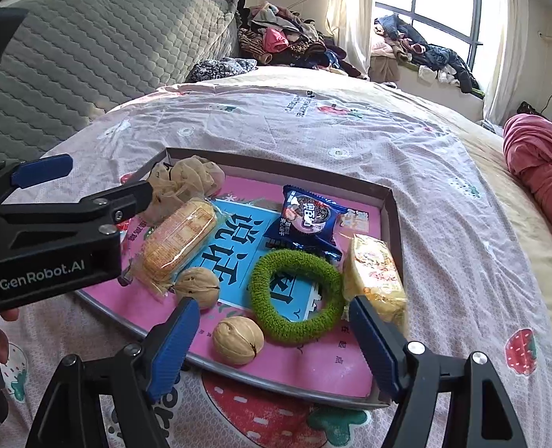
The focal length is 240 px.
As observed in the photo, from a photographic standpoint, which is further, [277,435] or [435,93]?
[435,93]

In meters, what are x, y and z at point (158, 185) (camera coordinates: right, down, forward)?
(-0.123, -0.042, 0.231)

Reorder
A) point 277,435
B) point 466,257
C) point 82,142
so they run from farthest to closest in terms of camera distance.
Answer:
point 82,142, point 466,257, point 277,435

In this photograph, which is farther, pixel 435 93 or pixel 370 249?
pixel 435 93

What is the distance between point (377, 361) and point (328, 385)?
0.081m

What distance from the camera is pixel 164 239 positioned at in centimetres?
18.9

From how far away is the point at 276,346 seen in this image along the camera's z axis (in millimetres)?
158

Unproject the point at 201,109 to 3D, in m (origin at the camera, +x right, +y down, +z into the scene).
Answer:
(-0.174, -0.270, 0.501)

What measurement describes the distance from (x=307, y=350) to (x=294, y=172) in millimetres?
199

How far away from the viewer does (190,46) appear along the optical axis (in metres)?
0.873

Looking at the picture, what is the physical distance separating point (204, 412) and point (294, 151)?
340 mm

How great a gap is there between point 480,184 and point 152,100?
0.862 m

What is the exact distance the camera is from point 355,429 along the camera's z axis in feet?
0.366

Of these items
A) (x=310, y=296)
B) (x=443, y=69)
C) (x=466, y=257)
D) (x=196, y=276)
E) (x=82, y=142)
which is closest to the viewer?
(x=196, y=276)

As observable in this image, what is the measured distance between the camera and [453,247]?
234mm

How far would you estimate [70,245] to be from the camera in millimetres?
64

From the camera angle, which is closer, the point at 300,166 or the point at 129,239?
the point at 129,239

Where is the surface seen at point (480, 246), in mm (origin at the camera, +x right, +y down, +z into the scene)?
(268, 26, 232)

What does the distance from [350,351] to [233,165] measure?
24.9 centimetres

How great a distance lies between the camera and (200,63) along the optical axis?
0.978 metres

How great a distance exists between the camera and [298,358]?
0.151 metres

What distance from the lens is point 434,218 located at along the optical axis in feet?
0.875

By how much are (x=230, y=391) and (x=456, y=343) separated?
7.55 inches
